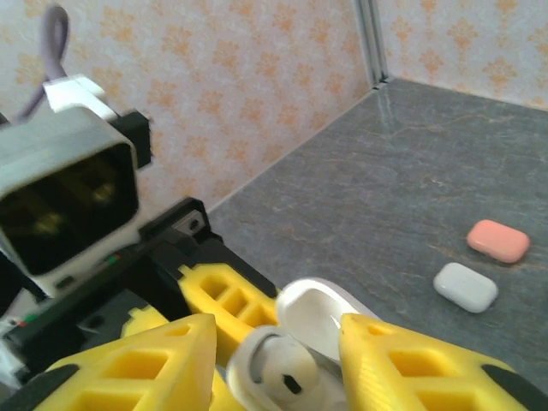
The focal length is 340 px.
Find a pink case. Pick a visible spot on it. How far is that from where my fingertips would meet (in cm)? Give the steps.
Where the fingertips would meet: at (278, 328), depth ≈ 9.3 cm
Pink case: at (493, 239), depth ≈ 39.8 cm
Forward = object depth - fingertip depth = 39.8 - 9.3 = 30.5 cm
Right of the fingertips ≈ 25.9 cm
Down from the fingertips ≈ 0.9 cm
Total distance = sqrt(forward^2 + right^2 + down^2) = sqrt(30.5^2 + 25.9^2 + 0.9^2) = 40.0 cm
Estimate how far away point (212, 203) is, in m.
0.77
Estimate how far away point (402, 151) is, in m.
0.59
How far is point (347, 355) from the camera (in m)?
0.09
